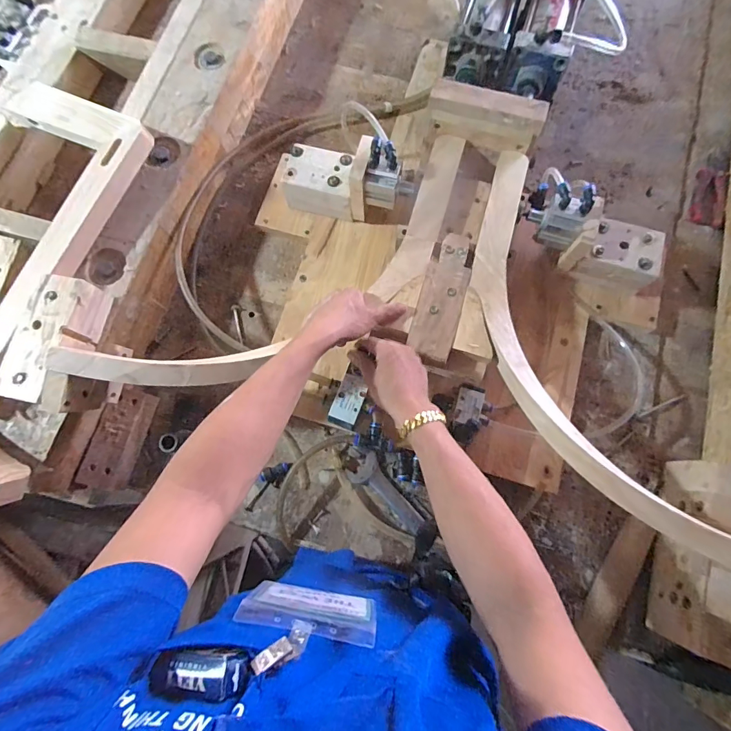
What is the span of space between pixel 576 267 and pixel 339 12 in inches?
27.81

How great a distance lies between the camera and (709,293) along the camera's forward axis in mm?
651

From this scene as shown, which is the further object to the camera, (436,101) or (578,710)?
(436,101)

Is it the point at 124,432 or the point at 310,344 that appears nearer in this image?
the point at 310,344

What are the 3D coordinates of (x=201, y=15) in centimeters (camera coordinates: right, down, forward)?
(-27.5, -58.6, 67.6)

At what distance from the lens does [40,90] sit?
2.081ft

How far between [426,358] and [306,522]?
29.4 cm

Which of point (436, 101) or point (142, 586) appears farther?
point (436, 101)

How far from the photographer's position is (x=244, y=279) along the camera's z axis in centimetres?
68.4

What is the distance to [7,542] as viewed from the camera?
56.1 cm

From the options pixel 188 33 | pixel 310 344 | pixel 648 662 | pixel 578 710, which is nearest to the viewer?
pixel 578 710

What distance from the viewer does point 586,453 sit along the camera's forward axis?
470 mm

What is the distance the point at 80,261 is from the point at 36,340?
13.9 centimetres

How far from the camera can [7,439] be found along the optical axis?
0.524 metres

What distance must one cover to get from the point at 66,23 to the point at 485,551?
108.5cm

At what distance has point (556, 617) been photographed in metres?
0.320

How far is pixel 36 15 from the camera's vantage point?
2.432 ft

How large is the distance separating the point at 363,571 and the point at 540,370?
0.376m

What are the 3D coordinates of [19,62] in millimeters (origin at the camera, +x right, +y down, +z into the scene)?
(-632, -553, 738)

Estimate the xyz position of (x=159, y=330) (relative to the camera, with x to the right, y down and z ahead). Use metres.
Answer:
(-0.335, -0.056, 0.655)

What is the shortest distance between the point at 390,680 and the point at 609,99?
3.166 feet

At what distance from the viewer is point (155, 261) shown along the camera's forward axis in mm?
608

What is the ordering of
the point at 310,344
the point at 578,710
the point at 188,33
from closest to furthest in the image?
the point at 578,710 → the point at 310,344 → the point at 188,33
